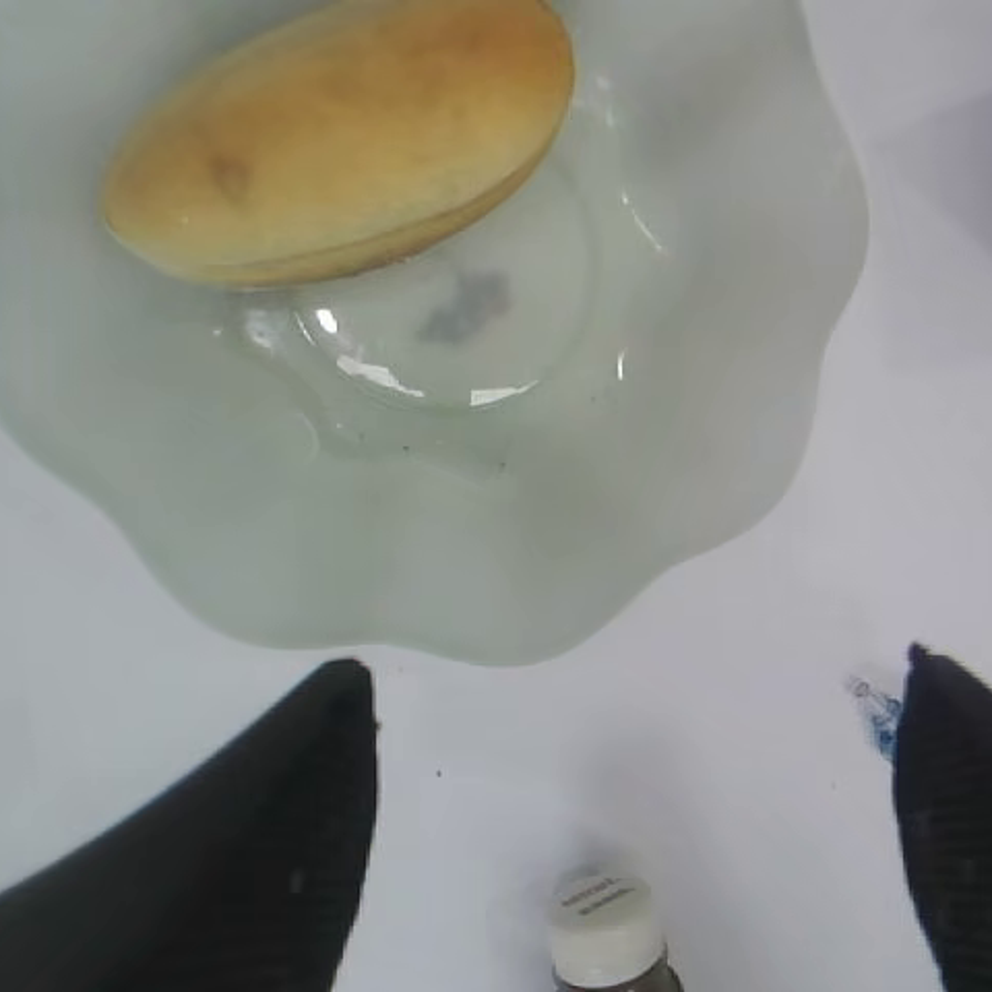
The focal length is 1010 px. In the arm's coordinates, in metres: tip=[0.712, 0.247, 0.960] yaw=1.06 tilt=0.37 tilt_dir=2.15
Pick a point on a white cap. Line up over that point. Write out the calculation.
White cap: pixel (606, 939)
Going straight down, the gripper lands at: (526, 546)
Gap right in the image ≈ 0.021 m
Gap up in the image ≈ -0.104 m
Image right, in the arm's axes = (cos(yaw), sin(yaw)) = (cos(1.06), sin(1.06)) = (0.489, 0.872)
Image up, in the arm's axes = (-sin(yaw), cos(yaw)) = (-0.872, 0.489)
Move = gap right * image right + gap up * image up = 0.021 * (0.489, 0.872) + (-0.104) * (-0.872, 0.489) = (0.101, -0.033) m
Goal = tip + move = (0.712, 0.247) + (0.101, -0.033) = (0.813, 0.214) m
Length of the move = sqrt(0.101^2 + (-0.033)^2) = 0.106 m
Already lined up (within 0.02 m)? 0.106 >= 0.02, so no
